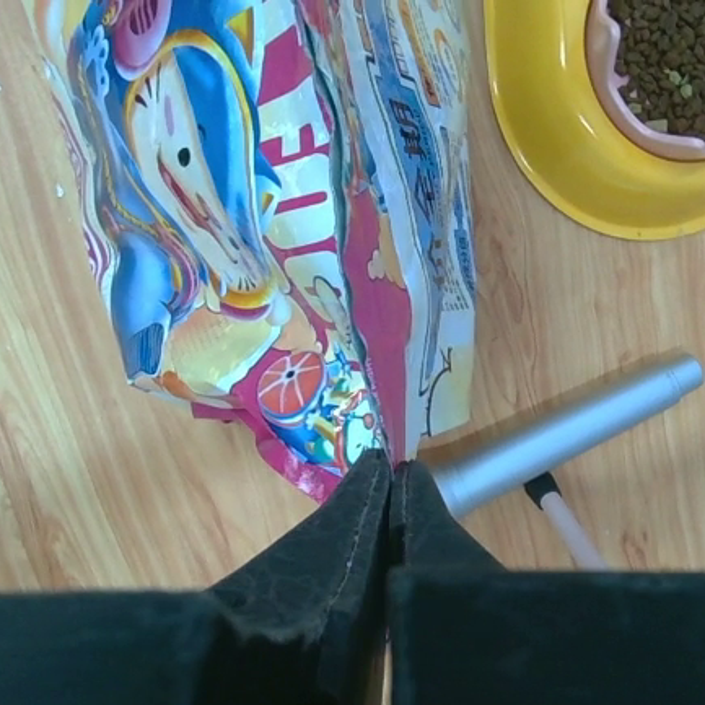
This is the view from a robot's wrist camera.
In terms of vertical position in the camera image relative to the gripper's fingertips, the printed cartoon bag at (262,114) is further up.
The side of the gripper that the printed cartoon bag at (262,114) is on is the left.
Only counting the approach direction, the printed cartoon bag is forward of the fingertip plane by 7.2 cm.
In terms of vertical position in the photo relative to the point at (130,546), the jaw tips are further up.
